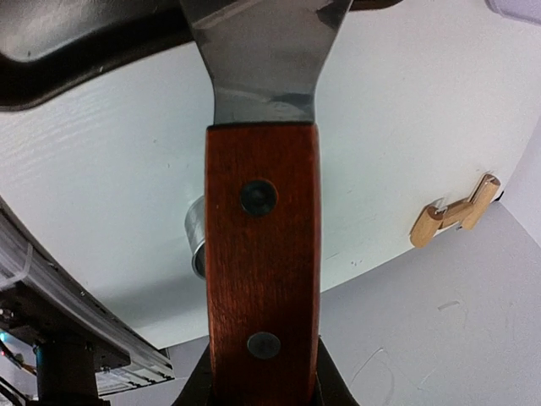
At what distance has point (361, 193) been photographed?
0.869 ft

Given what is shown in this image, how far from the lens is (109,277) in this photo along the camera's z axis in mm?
216

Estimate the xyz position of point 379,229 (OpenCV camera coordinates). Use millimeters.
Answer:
(139, 32, 332)

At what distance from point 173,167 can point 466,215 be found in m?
0.43

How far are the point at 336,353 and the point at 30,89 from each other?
0.44 metres

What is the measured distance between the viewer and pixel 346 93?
0.595 feet

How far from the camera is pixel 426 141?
0.25 metres

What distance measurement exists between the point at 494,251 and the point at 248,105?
60.8 cm

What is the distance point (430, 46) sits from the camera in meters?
0.17

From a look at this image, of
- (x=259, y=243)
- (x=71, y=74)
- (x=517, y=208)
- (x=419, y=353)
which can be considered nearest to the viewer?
(x=259, y=243)

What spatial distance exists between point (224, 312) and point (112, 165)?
13.3cm

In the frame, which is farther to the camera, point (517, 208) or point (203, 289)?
point (517, 208)

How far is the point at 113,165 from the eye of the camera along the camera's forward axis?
154 millimetres

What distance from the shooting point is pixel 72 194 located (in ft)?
0.51

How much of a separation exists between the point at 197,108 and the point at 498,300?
551 millimetres

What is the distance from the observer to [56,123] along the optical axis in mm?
123

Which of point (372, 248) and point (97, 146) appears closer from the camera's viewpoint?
point (97, 146)

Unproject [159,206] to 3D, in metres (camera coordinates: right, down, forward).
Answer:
(-0.071, 0.002, 0.188)

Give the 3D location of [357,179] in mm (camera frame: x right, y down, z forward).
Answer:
(82, -21, 249)

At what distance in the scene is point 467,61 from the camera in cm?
19.7

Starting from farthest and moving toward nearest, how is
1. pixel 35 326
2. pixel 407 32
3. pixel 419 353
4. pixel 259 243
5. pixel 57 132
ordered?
pixel 419 353 → pixel 35 326 → pixel 407 32 → pixel 57 132 → pixel 259 243

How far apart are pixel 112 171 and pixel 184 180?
0.05m

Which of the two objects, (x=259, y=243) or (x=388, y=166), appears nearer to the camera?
(x=259, y=243)
